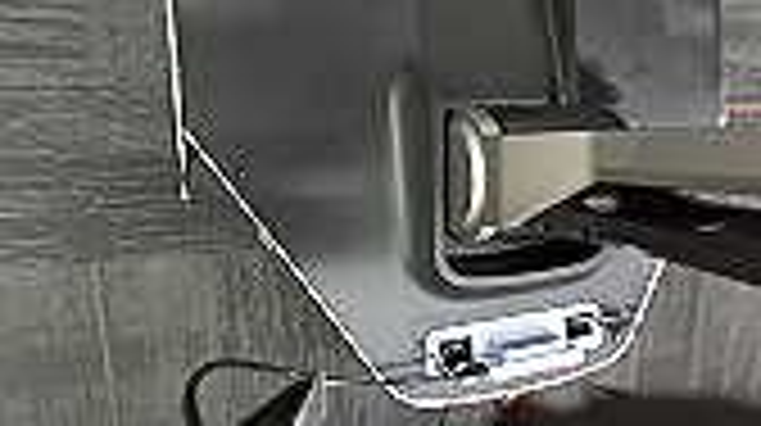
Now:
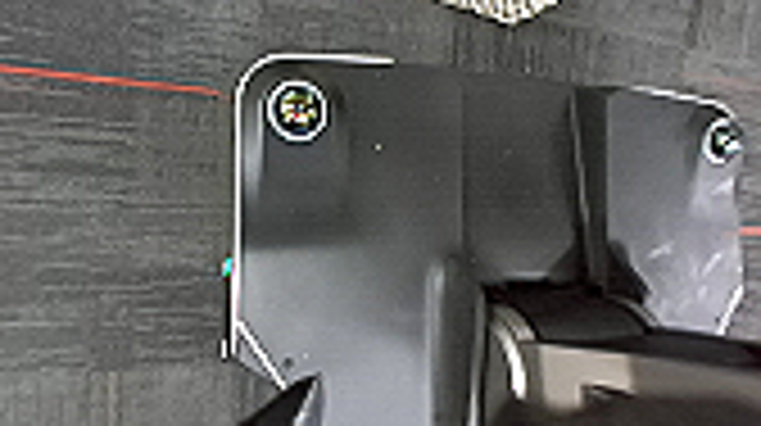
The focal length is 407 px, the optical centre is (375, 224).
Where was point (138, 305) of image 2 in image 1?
[111, 193]
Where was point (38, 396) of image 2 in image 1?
[22, 288]
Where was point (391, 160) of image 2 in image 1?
out of view
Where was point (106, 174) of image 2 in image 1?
[58, 56]
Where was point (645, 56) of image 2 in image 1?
out of view
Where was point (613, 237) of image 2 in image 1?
[582, 52]
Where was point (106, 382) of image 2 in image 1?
[90, 274]
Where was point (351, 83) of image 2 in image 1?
out of view
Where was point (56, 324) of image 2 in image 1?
[30, 214]
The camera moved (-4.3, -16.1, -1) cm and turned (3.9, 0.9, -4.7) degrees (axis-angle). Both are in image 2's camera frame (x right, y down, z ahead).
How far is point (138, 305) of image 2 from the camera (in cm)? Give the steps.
Same point in image 1: (111, 193)
Lens distortion: small
With the camera's turn undone = (111, 193) rotated by (-3.9, -0.9, 4.7) degrees = (105, 199)
Shift in y = 199 - 305 = -106 px
Pixels from centre = 199 - 224 = -25 px
Depth = (focal length · move down - pixels from centre · move ahead) / shift = (407 · (-16.1) - (-25) · (-1)) / (-106) = (-6552.7 - 25) / (-106) = -6577.7 / (-106) = 62.1 cm
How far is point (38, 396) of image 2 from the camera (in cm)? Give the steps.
Same point in image 1: (22, 288)
Lens distortion: small
With the camera's turn undone = (22, 288) rotated by (-3.9, -0.9, 4.7) degrees = (1, 287)
Shift in y = 287 - 396 = -109 px
Pixels from centre = 287 - 224 = 63 px
Depth = (focal length · move down - pixels from centre · move ahead) / shift = (407 · (-16.1) - 63 · (-1)) / (-109) = (-6552.7 - (-63)) / (-109) = -6489.7 / (-109) = 59.5 cm
